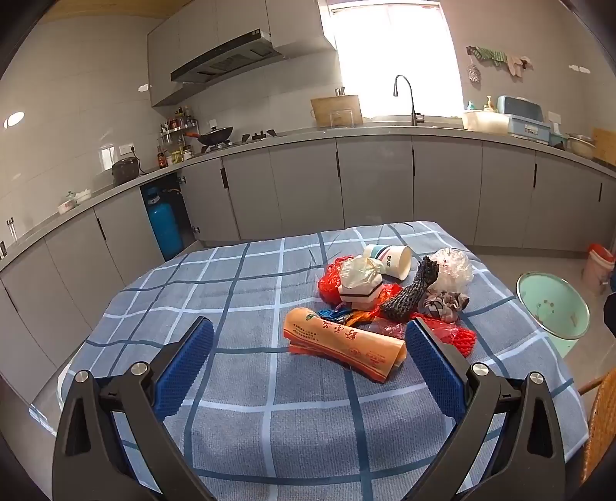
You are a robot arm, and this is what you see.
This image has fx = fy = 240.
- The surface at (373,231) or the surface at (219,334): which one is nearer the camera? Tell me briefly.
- Going with the surface at (219,334).
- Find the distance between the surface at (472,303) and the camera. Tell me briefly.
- Somewhere near 34.4 centimetres.
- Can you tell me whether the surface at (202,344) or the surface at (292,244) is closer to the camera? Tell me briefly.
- The surface at (202,344) sits closer.
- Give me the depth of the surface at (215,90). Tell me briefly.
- About 177.4 centimetres from the camera.
